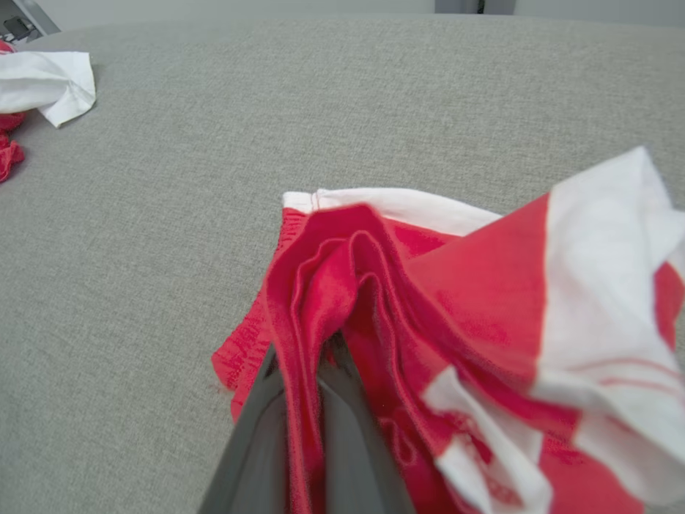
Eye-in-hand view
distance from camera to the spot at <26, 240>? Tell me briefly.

Estimated at 251 mm.

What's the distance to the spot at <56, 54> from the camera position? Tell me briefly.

326 mm.

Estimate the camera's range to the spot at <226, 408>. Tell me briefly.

About 172 mm from the camera.

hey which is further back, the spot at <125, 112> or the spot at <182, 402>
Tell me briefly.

The spot at <125, 112> is deeper.

